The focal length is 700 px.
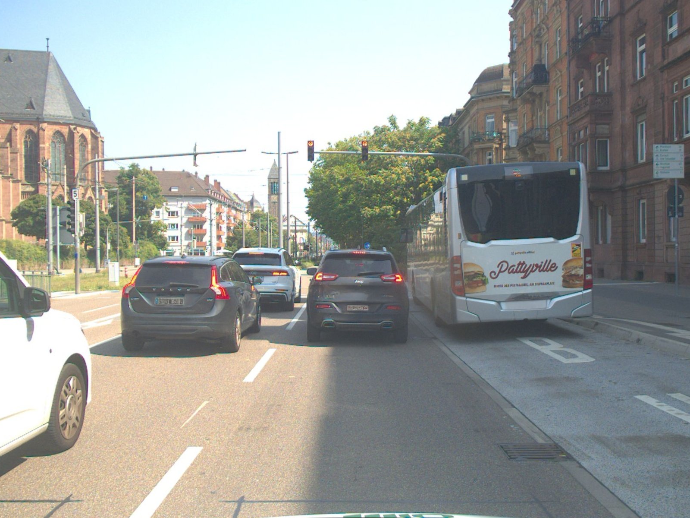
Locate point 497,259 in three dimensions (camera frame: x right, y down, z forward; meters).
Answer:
(2.66, 0.01, 12.09)

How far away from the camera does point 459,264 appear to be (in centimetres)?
1219

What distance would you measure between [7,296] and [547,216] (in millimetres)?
9434

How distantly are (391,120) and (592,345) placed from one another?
6629 centimetres

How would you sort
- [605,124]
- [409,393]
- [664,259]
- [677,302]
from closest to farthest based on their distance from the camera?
[409,393]
[677,302]
[664,259]
[605,124]

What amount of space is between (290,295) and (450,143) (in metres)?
63.4

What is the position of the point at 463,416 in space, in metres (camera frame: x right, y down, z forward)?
(1.17, 1.47, 6.81)

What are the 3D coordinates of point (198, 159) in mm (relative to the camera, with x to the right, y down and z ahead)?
(-6131, -3958, 29305)

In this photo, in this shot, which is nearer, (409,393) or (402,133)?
(409,393)

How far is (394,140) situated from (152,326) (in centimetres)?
6073

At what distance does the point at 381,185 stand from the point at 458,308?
60541mm

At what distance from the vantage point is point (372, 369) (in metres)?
9.58

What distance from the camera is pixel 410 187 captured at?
67813mm

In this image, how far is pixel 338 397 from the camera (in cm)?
764

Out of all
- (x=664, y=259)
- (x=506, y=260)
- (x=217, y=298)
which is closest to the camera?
(x=217, y=298)

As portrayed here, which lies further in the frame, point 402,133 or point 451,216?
point 402,133

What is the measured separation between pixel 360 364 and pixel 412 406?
9.57 ft

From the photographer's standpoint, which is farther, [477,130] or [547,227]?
[477,130]

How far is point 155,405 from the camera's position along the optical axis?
286 inches

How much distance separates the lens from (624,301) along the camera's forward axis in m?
20.0

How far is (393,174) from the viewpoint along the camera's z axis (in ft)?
224

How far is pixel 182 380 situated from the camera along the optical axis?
8.59 metres

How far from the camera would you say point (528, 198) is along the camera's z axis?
39.8 ft
